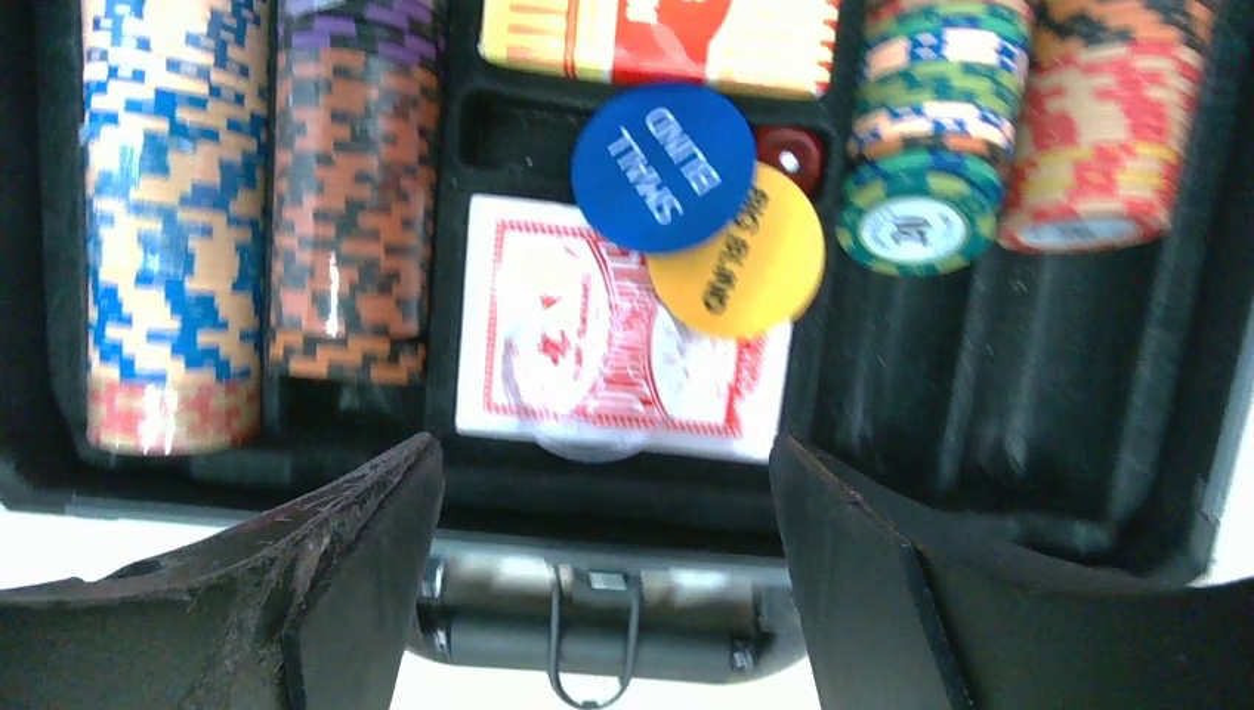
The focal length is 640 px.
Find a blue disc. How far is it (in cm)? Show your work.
Pixel: (664, 163)
Edge pixels: (571, 168), (753, 168)
Size in the image = 753 - 571 = 182 px
Physical size ≈ 4.7 cm
Depth = focal length × physical size / size in the image = 640 × 4.7 / 182 = 16.5 cm
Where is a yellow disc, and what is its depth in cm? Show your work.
Pixel: (738, 284)
Edge pixels: (682, 321), (812, 210)
Size in the image = √((812 - 682)² + (321 - 210)²) = 171 px
Physical size ≈ 4.6 cm
Depth = focal length × physical size / size in the image = 640 × 4.6 / 171 = 17.2 cm
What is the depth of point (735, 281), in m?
0.172
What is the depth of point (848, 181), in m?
0.173
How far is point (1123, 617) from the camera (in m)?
0.047
